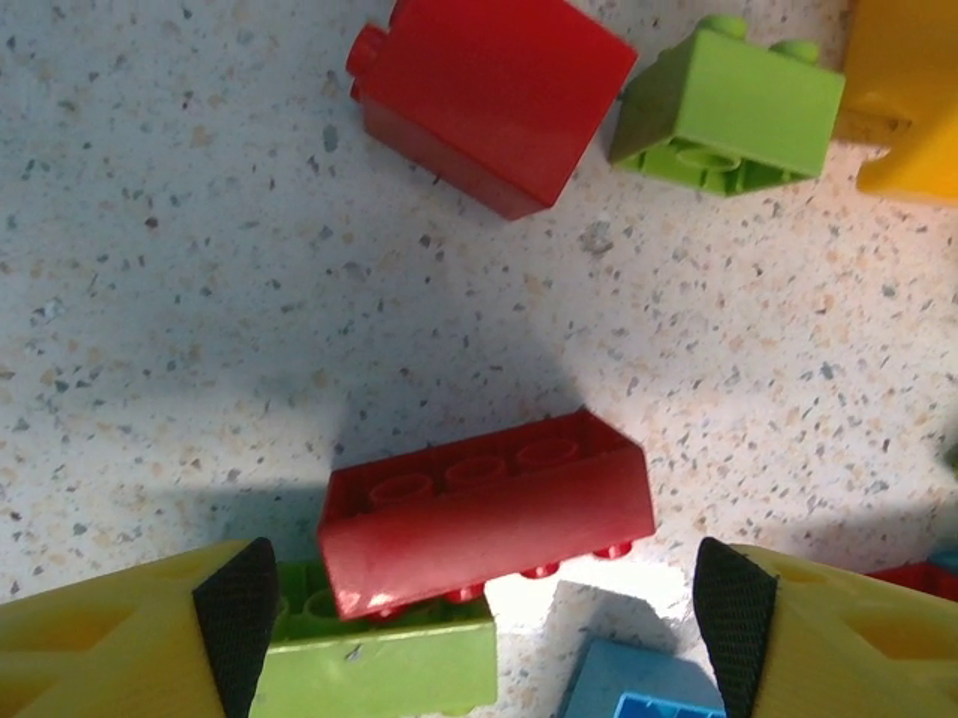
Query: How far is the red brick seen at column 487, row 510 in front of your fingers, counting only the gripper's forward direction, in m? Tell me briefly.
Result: Roughly 0.018 m.
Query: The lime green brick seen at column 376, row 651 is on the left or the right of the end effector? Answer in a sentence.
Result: Pretty sure it's left.
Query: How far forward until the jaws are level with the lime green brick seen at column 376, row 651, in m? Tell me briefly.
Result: Roughly 0.005 m ahead of the tips.
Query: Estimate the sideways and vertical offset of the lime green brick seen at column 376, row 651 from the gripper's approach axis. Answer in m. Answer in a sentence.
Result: Shift 0.021 m left and 0.027 m down.
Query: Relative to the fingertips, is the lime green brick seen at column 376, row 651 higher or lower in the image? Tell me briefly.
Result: The lime green brick seen at column 376, row 651 is lower in the image.
